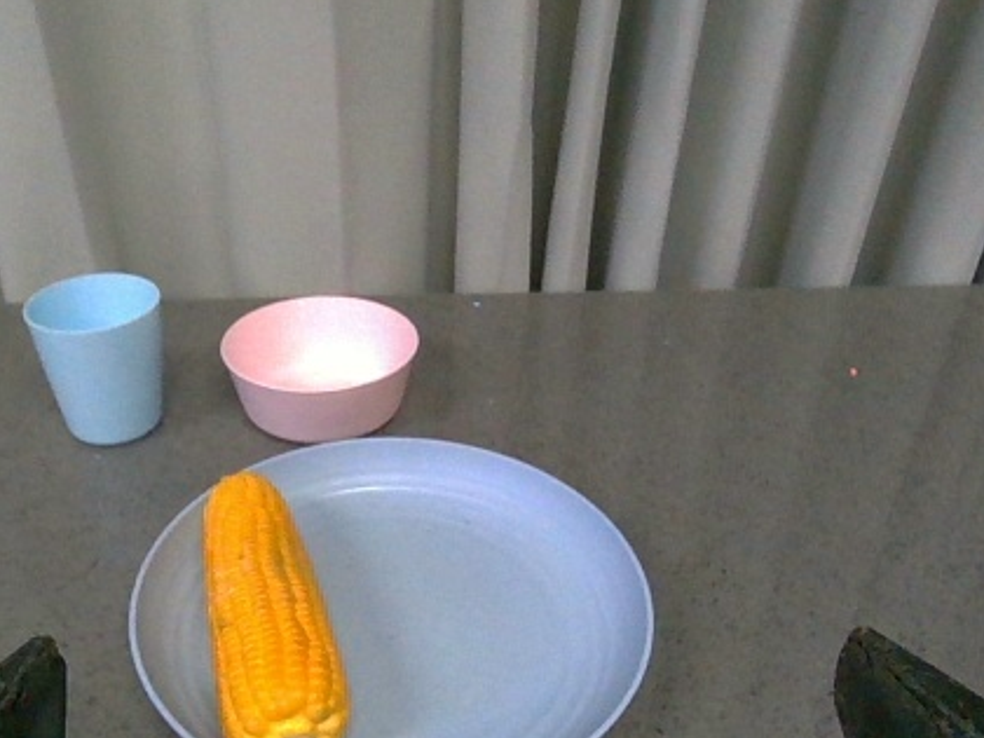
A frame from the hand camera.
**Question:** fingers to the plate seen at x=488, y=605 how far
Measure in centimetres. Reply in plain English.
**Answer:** Measured at the fingertips, my distance to the plate is 33.0 cm.

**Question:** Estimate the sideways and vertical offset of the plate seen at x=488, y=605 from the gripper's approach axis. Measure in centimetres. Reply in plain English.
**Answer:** In the tool frame, pointing the fingers straight at the plate seen at x=488, y=605 calls for a shift of 4.4 cm to the right and 20.4 cm down.

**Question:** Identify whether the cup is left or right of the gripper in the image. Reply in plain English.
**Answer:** Relative to my fingers, the cup is on my left.

